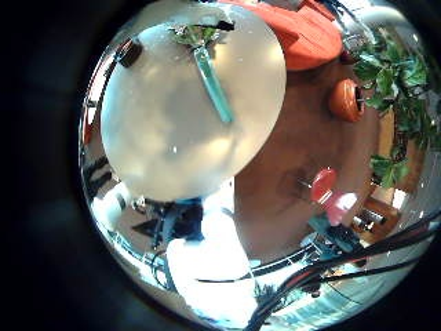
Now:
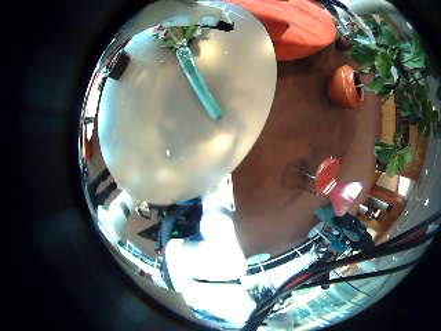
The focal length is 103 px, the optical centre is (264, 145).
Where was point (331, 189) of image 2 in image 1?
[326, 199]
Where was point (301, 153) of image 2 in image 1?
[299, 162]
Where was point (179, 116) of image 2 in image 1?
[190, 115]
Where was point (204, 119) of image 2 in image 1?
[214, 120]
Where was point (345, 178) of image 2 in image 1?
[340, 189]
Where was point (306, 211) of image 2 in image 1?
[300, 220]
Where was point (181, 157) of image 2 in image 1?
[186, 156]
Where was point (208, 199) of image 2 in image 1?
[209, 200]
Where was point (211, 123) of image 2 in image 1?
[221, 125]
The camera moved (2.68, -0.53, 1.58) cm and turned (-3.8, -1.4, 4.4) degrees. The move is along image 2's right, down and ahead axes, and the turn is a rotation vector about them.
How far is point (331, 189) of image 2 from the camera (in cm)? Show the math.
In image 1: (326, 199)
Lens distortion: too large to triangulate
Depth by eye ≈ 110.2 cm
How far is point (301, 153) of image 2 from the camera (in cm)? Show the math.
In image 1: (299, 162)
Lens distortion: small
With the camera's turn undone = (299, 162) rotated by (3.8, 1.4, -4.4) degrees = (302, 152)
Shift in x = 302 - 301 = 1 px, too small to triangulate
Depth by eye ≈ 140.3 cm
